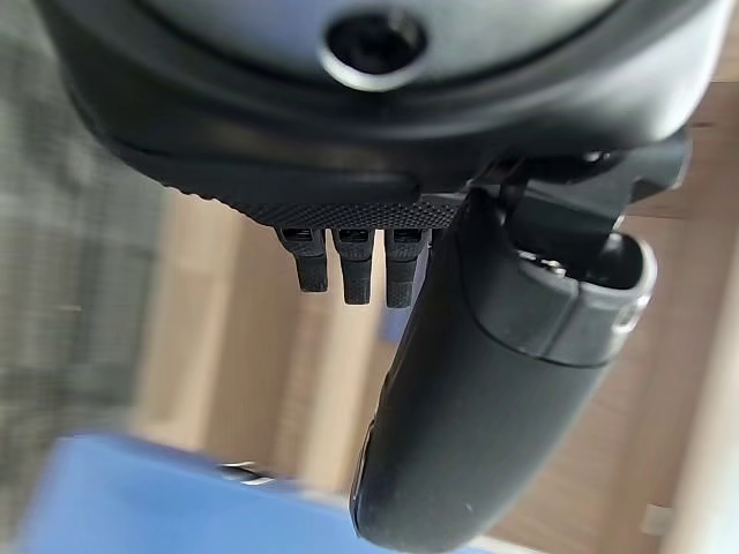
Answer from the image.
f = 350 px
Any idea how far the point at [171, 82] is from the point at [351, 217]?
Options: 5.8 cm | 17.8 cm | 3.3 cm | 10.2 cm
5.8 cm
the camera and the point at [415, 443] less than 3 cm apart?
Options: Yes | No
No
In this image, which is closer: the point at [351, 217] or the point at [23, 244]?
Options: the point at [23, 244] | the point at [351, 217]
the point at [351, 217]
